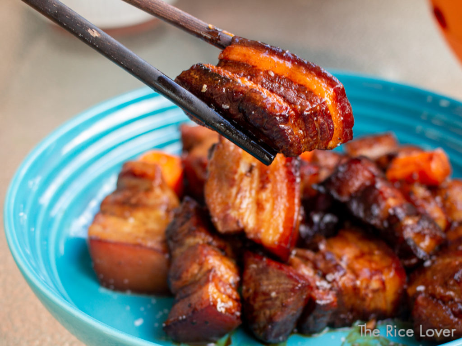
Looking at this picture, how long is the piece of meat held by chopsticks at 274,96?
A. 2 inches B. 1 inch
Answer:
A. 2 inches
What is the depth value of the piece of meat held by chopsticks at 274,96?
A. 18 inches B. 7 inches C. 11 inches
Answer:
B. 7 inches
